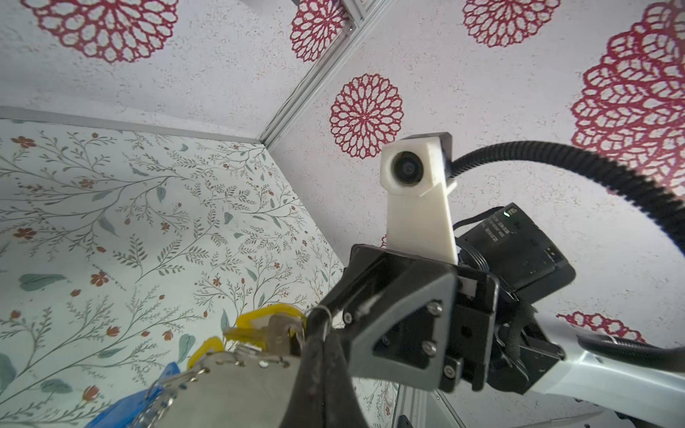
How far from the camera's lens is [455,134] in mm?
581

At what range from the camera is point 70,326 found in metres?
0.245

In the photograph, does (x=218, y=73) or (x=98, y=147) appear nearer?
(x=98, y=147)

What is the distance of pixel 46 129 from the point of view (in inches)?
12.98

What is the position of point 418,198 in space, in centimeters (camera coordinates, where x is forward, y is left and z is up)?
(16.3, -6.5, 0.9)

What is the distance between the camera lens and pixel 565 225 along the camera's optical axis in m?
0.518

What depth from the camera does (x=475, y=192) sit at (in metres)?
0.582

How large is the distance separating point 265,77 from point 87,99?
0.349 m

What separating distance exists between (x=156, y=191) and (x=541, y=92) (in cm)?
77.0

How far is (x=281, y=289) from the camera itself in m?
0.475

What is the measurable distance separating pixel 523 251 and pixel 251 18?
0.546 metres

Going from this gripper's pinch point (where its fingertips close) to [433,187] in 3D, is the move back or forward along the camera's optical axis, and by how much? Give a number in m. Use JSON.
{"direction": "forward", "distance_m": 0.050}

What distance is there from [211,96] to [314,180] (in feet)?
1.159

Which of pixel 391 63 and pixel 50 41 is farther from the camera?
pixel 391 63

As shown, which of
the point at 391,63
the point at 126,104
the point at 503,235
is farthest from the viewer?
the point at 391,63

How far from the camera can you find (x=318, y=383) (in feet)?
0.224

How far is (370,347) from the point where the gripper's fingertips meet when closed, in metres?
0.029

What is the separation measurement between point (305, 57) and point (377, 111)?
0.757 feet

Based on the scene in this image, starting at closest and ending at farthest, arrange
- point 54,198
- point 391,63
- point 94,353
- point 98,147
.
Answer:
point 94,353 < point 54,198 < point 98,147 < point 391,63

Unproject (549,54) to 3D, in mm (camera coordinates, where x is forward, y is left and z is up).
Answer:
(487, -464, 300)

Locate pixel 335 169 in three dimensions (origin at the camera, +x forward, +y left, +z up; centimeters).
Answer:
(73.5, -3.9, 12.1)

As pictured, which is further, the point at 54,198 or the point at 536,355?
the point at 54,198

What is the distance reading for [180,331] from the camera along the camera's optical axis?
31.3 cm

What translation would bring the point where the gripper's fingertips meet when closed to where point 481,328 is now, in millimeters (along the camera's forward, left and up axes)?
(44, -93, -12)

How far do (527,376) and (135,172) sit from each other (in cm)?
55.1

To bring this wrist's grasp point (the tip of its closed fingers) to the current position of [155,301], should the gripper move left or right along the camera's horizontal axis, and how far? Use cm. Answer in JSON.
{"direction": "left", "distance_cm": 21.4}

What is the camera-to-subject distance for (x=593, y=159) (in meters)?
0.106
